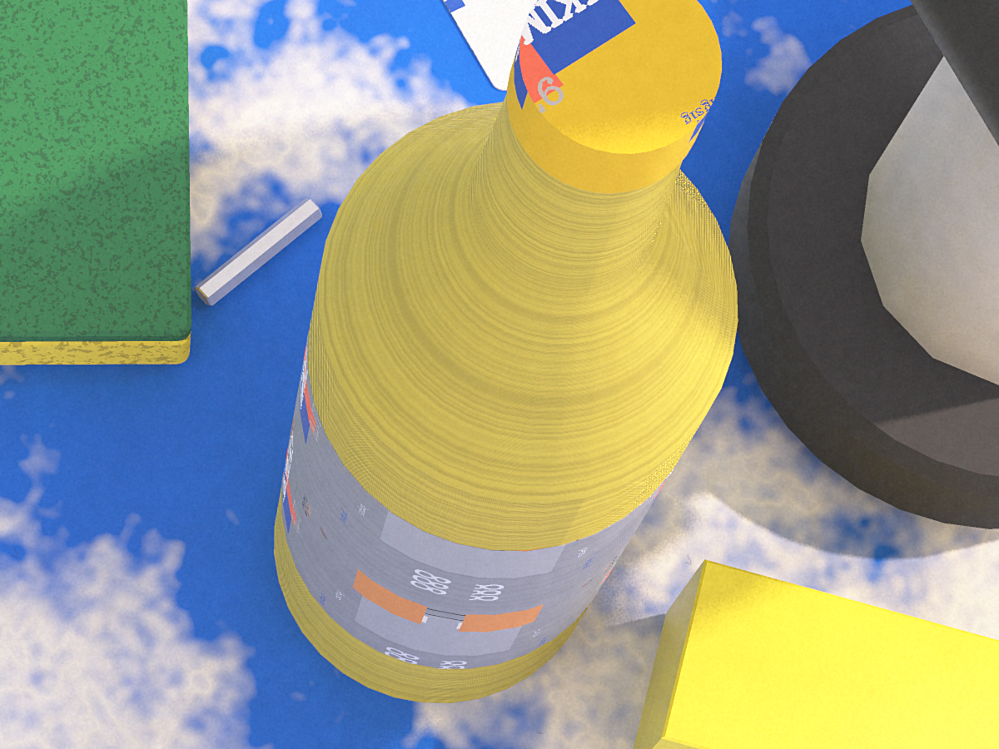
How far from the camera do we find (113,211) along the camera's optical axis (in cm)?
75.9

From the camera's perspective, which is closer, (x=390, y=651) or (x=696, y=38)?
(x=696, y=38)

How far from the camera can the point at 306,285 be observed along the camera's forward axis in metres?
0.786

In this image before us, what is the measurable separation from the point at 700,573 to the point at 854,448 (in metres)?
0.062

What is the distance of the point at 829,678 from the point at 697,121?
10.15 inches

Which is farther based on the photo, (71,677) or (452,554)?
(71,677)

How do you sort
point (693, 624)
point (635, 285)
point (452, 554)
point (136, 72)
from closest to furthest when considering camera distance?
point (635, 285) < point (452, 554) < point (693, 624) < point (136, 72)

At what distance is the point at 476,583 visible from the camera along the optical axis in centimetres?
64.3

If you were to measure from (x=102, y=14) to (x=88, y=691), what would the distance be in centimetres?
15.8

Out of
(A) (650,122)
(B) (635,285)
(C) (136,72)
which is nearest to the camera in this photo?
(A) (650,122)

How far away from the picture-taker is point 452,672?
727mm

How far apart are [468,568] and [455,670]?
9.5cm

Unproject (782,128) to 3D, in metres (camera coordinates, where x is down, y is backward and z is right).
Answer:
(-0.058, -0.774, 0.066)

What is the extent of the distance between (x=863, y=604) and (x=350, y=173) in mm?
169

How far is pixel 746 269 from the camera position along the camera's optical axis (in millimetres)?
771

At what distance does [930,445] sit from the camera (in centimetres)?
75.4

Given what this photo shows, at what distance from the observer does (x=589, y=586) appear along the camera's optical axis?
2.247ft

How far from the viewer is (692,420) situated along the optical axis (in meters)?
0.588

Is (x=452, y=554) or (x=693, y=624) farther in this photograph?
(x=693, y=624)

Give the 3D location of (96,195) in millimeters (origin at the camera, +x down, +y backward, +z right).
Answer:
(-41, -760, -93)

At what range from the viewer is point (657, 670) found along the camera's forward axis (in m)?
0.756

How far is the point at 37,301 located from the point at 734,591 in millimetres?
172

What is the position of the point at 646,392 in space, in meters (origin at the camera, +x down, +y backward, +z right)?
(0.003, -0.570, 0.025)
